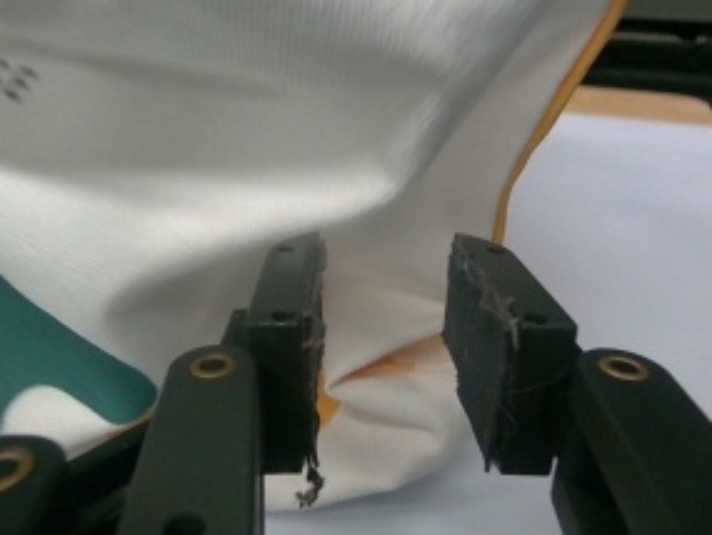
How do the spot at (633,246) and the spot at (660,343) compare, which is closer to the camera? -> Of the spot at (633,246) and the spot at (660,343), nearest the camera position is the spot at (660,343).
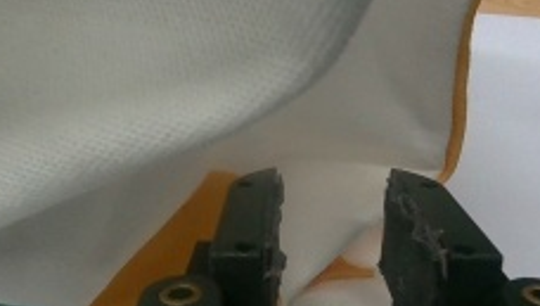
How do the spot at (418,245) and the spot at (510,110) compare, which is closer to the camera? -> Of the spot at (418,245) and the spot at (510,110), nearest the camera position is the spot at (418,245).
